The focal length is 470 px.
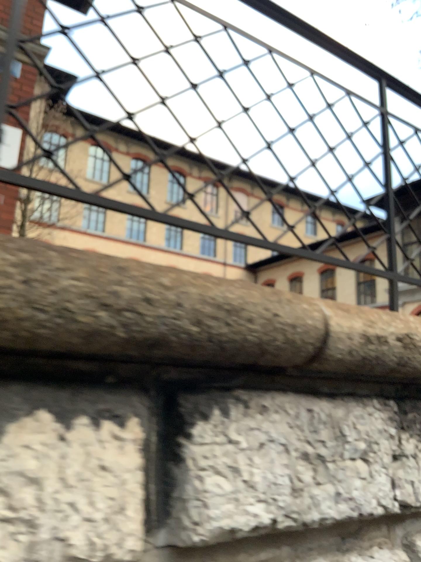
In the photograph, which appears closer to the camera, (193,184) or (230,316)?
(230,316)

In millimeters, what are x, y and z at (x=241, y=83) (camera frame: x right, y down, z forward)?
(97, -588, 1460)

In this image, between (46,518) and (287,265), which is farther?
(287,265)

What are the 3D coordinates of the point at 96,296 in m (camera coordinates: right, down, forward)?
(-0.21, 0.04, 0.87)

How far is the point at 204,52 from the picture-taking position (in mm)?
1400

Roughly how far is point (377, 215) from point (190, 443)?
3.66 feet

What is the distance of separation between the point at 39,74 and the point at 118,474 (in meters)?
0.91

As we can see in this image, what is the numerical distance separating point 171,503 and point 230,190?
2.65 feet

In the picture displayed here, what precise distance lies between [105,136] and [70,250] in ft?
1.35

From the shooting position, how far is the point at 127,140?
3.92 feet

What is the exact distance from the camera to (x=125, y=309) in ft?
2.94

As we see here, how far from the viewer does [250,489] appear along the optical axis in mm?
1070

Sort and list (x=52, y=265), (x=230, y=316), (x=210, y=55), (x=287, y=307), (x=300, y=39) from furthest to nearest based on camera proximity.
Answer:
(x=300, y=39) > (x=210, y=55) > (x=287, y=307) > (x=230, y=316) > (x=52, y=265)

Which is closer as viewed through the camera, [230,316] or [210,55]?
[230,316]

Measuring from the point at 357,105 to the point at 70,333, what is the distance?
4.67ft

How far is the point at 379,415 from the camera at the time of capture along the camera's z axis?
1382 mm

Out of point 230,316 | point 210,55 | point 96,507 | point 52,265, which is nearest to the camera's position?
point 52,265

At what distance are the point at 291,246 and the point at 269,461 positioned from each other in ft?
2.06

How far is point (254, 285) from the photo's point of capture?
3.67 feet

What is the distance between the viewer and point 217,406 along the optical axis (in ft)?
3.59

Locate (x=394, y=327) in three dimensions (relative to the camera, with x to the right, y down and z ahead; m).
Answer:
(0.50, 0.14, 1.29)

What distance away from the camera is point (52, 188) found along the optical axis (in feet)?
3.68

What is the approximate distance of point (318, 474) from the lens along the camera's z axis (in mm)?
1190
